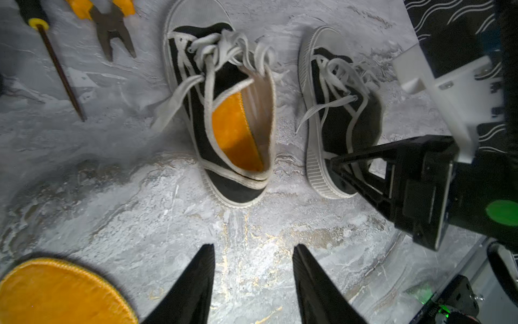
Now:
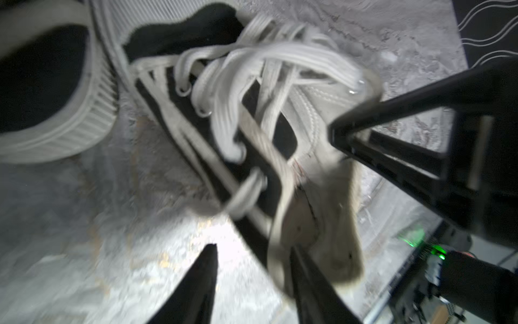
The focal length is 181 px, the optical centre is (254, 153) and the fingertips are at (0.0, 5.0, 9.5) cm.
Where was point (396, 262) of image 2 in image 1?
[408, 314]
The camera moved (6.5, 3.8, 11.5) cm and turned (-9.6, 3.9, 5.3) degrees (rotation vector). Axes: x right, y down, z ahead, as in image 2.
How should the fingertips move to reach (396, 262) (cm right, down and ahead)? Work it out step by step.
Match in image 1: (408, 314)
Lens distortion: small
Without the rotation = (408, 314) rotated by (9.6, -3.9, -5.3) degrees = (383, 249)
Disparity in x = 383 - 396 = -13 px
Pixels from centre = 383 - 254 = 129 px
Depth = (focal length * move right - pixels from centre * move ahead) / disparity = (181 * 6.5 - 129 * 11.5) / (-13) = (1176.5 - 1483.5) / (-13) = -307 / (-13) = 23.6 cm
Right of the camera ~ 18.6 cm
Down from the camera ~ 13.4 cm
From the fingertips = (right, down, depth) - fingertips = (18.6, 13.4, 23.6) - (0.0, 5.0, 9.5) = (18.6, 8.4, 14.1) cm
Is that point where the fingertips would close? no
